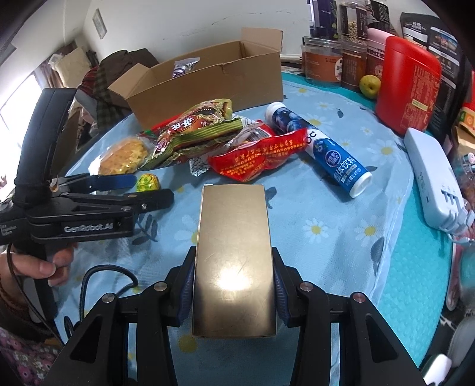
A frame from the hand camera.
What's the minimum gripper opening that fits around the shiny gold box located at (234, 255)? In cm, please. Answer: 4.3 cm
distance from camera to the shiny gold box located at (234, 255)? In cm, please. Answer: 9.8 cm
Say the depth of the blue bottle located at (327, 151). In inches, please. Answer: 5.7 in
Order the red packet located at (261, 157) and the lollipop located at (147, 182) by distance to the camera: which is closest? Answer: The red packet
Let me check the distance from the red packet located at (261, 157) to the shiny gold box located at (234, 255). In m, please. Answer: 0.090 m
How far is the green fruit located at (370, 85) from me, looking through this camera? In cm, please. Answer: 22.3 cm
